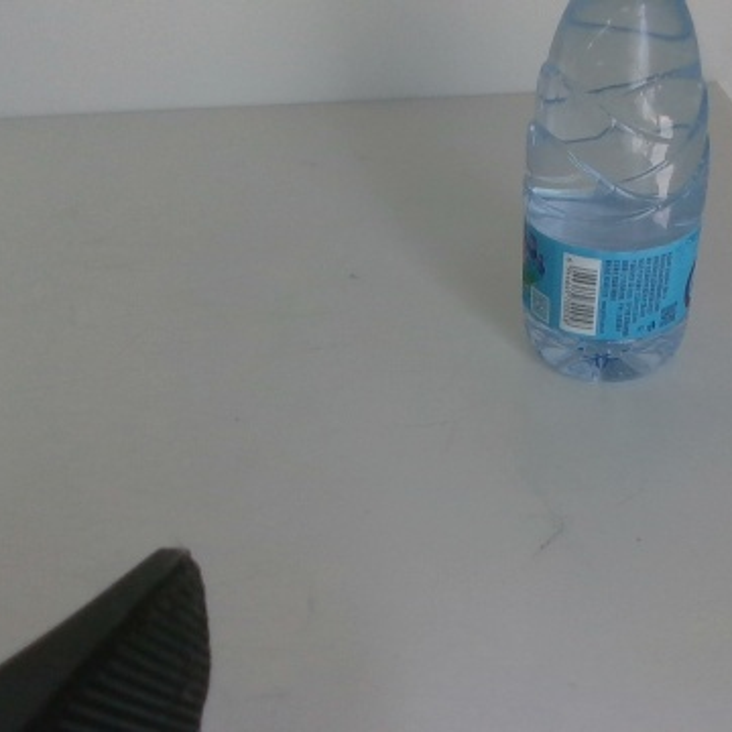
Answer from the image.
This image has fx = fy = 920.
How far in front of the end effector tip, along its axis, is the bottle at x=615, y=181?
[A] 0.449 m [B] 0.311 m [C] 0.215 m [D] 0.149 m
[C]
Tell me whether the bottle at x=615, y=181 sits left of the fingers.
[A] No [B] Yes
[A]
